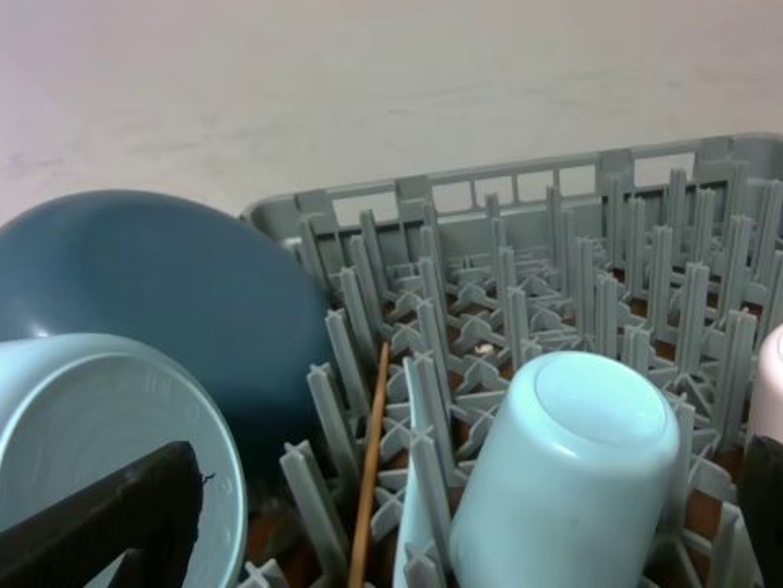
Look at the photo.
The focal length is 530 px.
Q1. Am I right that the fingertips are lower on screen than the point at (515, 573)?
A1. no

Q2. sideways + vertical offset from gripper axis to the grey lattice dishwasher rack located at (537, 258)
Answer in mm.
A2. 61 right; 109 down

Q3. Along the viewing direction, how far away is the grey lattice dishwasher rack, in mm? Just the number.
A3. 501

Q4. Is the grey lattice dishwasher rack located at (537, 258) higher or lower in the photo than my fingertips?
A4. higher

